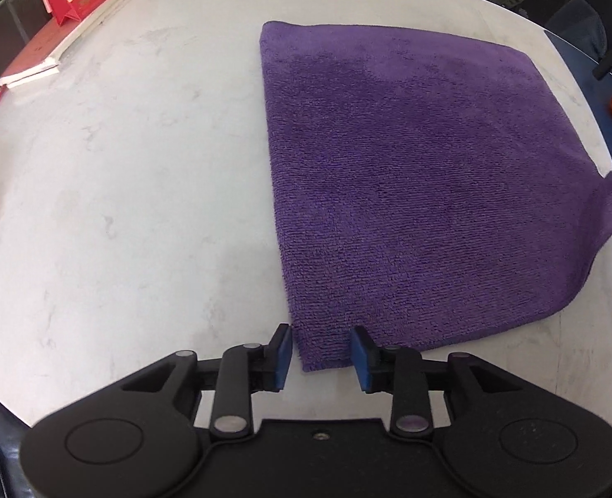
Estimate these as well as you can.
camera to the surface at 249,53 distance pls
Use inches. Maybe 9.4 in.
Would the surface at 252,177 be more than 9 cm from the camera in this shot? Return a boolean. true
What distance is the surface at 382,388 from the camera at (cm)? Depth: 9.7 cm.
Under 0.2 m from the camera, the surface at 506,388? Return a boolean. true
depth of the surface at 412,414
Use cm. 6.1 cm, roughly.
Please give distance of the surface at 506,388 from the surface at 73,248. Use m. ~0.255 m
